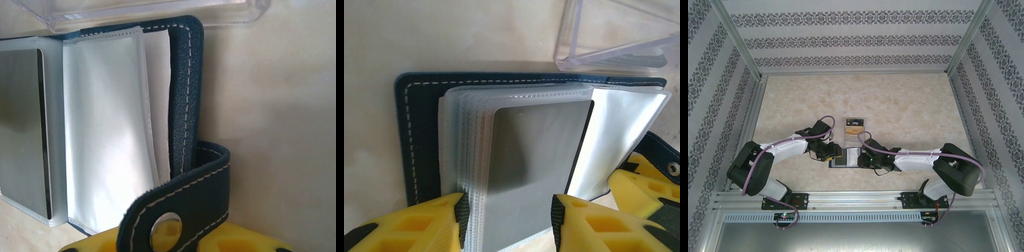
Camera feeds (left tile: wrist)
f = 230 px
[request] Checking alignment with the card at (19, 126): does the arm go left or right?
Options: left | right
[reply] left
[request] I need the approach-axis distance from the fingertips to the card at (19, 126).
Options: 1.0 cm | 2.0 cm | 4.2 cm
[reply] 4.2 cm
